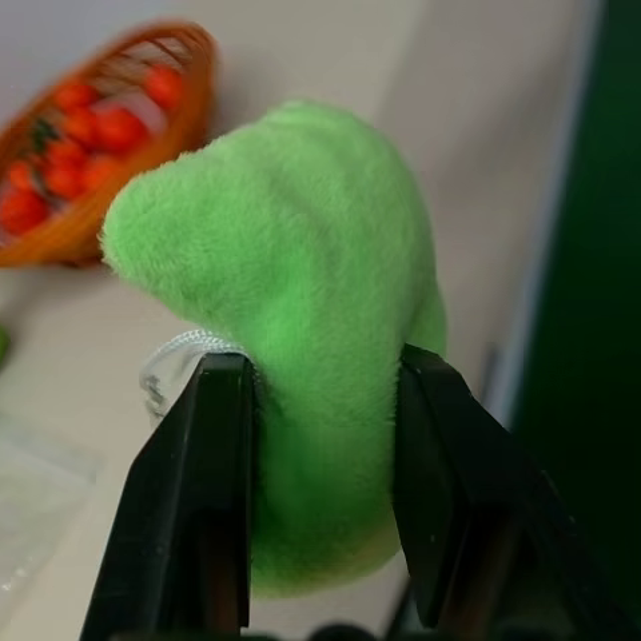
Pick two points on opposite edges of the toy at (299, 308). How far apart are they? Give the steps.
Physical span ≈ 7.3 cm
Edges: (222, 136), (393, 516)
Apparent span = √((393 - 222)² + (516 - 136)²) = 417 px
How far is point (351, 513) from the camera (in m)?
0.09
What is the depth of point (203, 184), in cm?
8.5
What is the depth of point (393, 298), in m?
0.09
